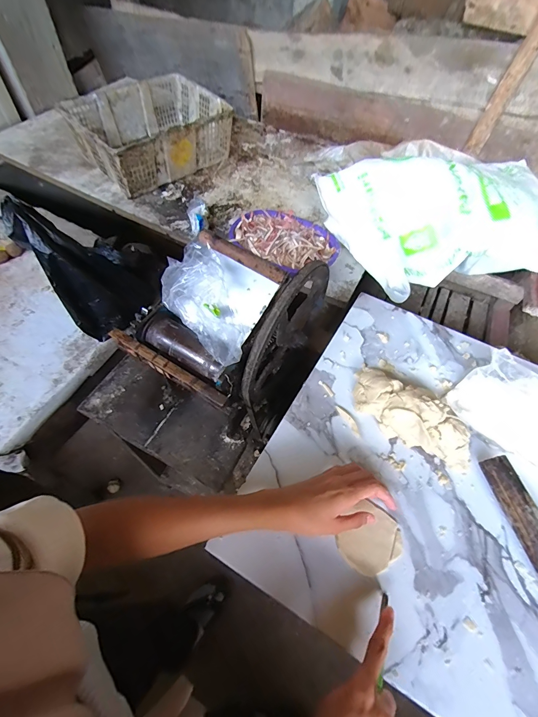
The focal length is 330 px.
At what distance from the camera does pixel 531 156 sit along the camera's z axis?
3.854 feet

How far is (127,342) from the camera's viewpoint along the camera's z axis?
540 mm

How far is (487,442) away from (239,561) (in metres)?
0.375

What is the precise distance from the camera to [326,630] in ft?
1.162

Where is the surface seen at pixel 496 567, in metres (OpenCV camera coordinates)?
(0.266, 0.245, 0.391)

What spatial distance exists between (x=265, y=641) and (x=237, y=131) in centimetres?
179.2

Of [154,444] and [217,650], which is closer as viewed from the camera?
[154,444]

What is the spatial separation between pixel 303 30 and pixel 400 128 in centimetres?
47.9

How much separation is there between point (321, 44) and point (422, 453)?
1418 millimetres

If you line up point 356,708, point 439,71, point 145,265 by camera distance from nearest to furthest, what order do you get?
point 356,708
point 145,265
point 439,71

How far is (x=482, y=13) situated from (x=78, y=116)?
126.7cm

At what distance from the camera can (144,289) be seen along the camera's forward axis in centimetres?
80.9

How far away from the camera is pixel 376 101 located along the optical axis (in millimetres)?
1238

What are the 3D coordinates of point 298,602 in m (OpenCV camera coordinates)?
(0.032, 0.268, 0.366)

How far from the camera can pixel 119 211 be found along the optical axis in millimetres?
1061

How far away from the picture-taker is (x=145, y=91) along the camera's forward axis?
1.187 metres

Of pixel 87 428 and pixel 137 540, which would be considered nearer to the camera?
pixel 137 540

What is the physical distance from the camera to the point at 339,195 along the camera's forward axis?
0.965 m

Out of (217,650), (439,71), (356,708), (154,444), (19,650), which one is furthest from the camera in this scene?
(439,71)

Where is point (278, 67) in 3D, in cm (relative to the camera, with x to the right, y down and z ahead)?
(3.6, -110.8, 127.0)

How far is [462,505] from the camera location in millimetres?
427

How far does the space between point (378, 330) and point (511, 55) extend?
3.688 ft

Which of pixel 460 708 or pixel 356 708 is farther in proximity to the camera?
pixel 460 708
